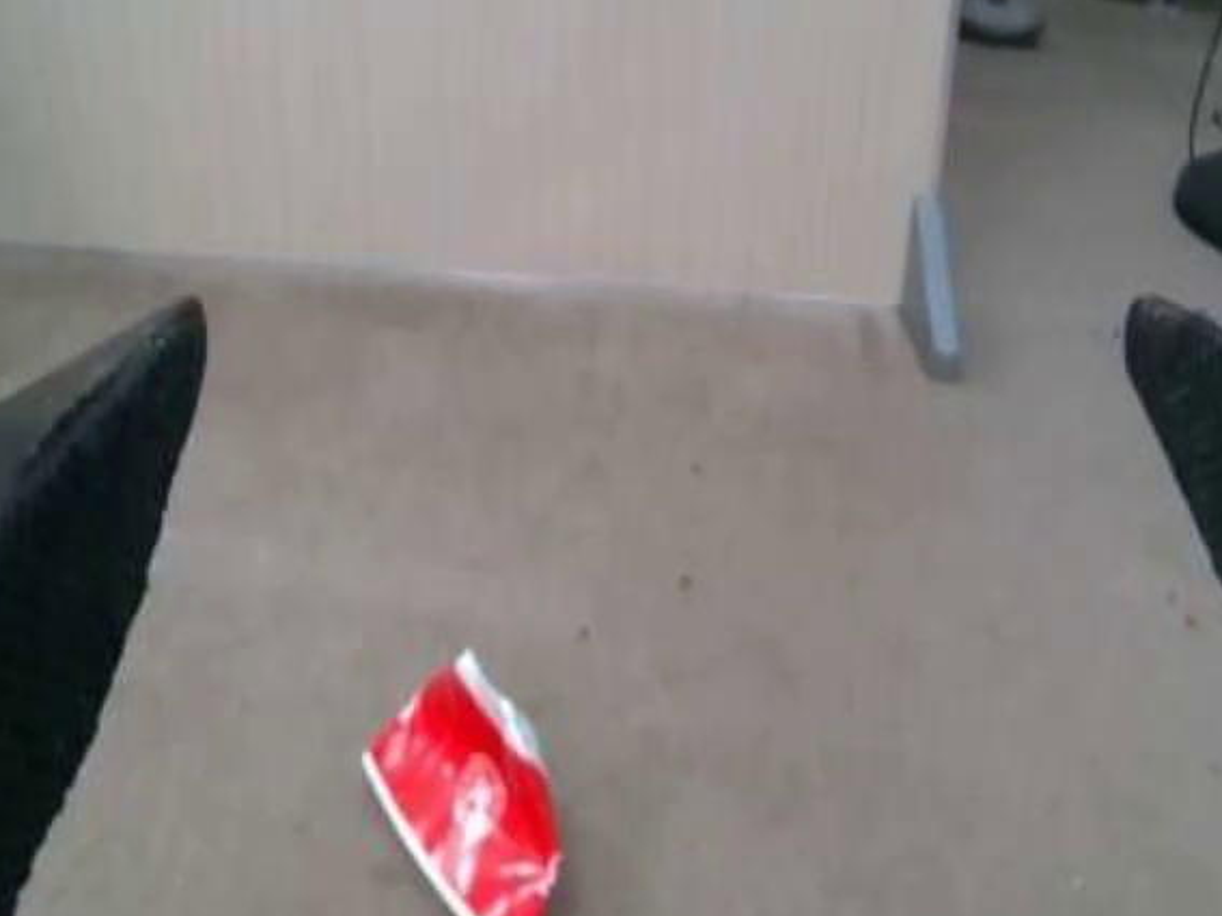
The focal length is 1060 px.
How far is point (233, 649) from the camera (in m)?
0.763
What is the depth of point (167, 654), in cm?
75.8
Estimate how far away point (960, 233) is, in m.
1.414
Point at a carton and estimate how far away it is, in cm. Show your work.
Location: (466, 815)
Endpoints: (407, 704), (550, 901)
Size in the image = sqrt((550 - 407)^2 + (901 - 704)^2) = 243 px
Physical size ≈ 13.4 cm
Distance from the camera = focal length * physical size / size in the image = 1060 * 13.4 / 243 = 58.5 cm
